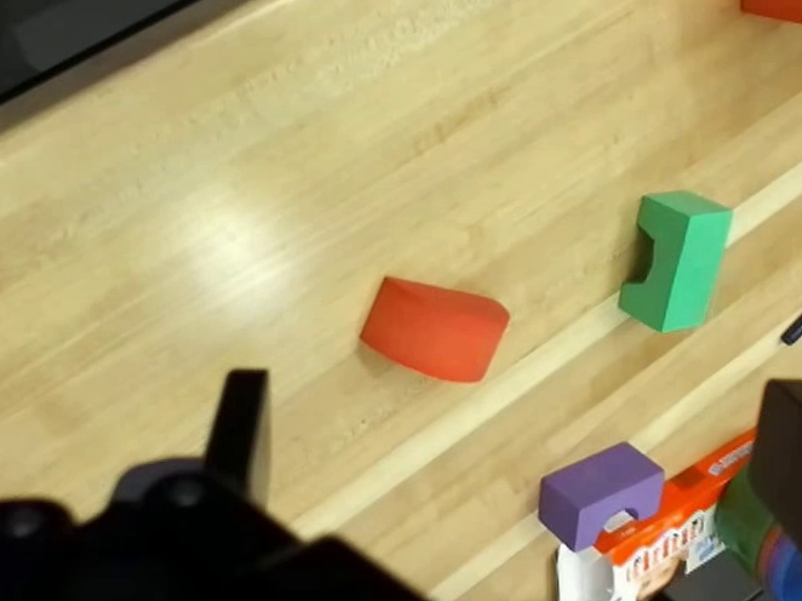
> Which way does the purple block at column 591, row 491 travel if it's shoved inward, toward the photo's middle, left or right?
Left
> To crop this photo so the green arch stays in but the red half-round is cut off, which side should I trim from, right or left?
Left
> Which of the purple block at column 591, row 491 or the green arch sits with a smaller gap to the image's lower border?
The purple block
> To back away from the purple block at column 591, row 491, should the gripper move toward the left or right side of the image?
Left
> If the photo were a map with north at the top, would the green arch be south of the purple block at column 591, row 491?
No
> If paper is unrolled rightward across the image from beyond both, which of the red half-round or the green arch vanishes under it first?
The red half-round
